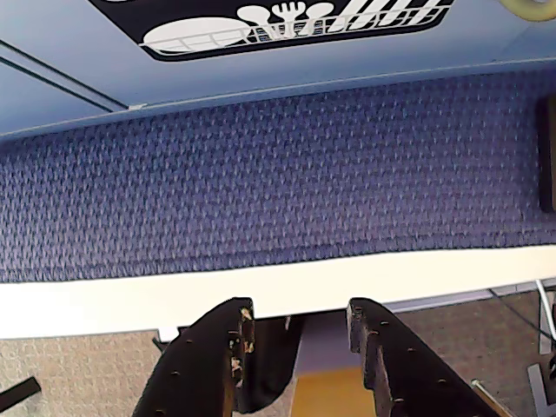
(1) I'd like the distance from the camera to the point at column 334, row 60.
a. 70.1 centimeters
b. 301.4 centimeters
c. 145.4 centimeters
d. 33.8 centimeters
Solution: d.
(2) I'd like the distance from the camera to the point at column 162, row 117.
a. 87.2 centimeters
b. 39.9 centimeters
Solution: b.
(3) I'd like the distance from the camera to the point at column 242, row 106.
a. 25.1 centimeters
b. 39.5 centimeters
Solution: b.
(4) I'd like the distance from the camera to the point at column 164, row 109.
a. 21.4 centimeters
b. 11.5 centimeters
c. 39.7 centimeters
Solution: c.
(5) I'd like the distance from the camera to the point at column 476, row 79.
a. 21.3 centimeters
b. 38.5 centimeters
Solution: b.
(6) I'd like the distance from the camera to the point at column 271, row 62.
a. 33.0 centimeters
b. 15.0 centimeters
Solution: a.
